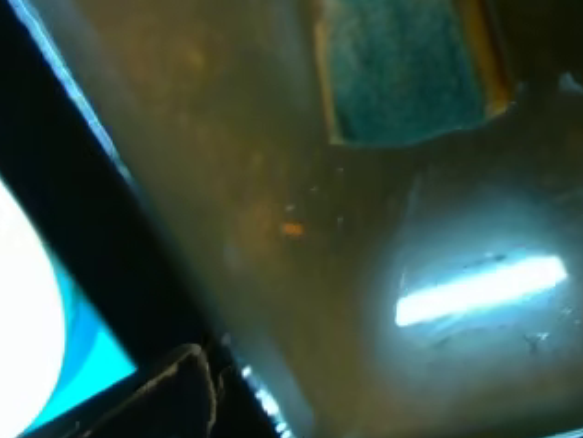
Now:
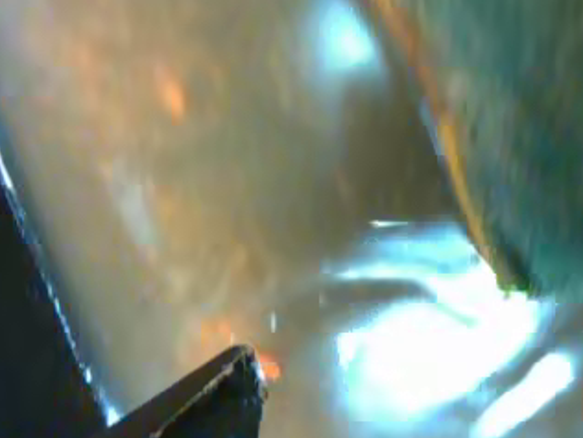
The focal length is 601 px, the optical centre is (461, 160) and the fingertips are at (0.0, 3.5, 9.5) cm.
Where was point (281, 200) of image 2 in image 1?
[275, 115]
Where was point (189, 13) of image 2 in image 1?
[193, 4]
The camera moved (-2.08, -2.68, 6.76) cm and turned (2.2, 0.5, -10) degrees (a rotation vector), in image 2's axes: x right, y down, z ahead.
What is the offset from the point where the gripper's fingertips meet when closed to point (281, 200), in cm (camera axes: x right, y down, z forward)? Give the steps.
In image 1: (275, 115)
Lens distortion: small
With the camera's turn undone = (275, 115) rotated by (-2.2, -0.5, 10) degrees = (279, 106)
Disparity in y = 106 - 200 = -94 px
Pixels from centre = 106 - 160 = -54 px
Depth = (focal length * move down - pixels from centre * move ahead) / disparity = (601 * (-2.68) - (-54) * 6.76) / (-94) = (-1610.68 - (-365.04)) / (-94) = -1245.64 / (-94) = 13.3 cm
Right of the camera = (x - centre x) * depth / focal length = (281 - 461) * 13.3 / 601 = -4.0 cm
Down from the camera = (y - centre y) * depth / focal length = (200 - 160) * 13.3 / 601 = 0.9 cm
From the fingertips = (right, down, depth) - fingertips = (-4.0, 0.9, 13.3) - (0.0, 3.5, 9.5) = (-4.0, -2.6, 3.8) cm
Would closing now pinch that exact spot? no
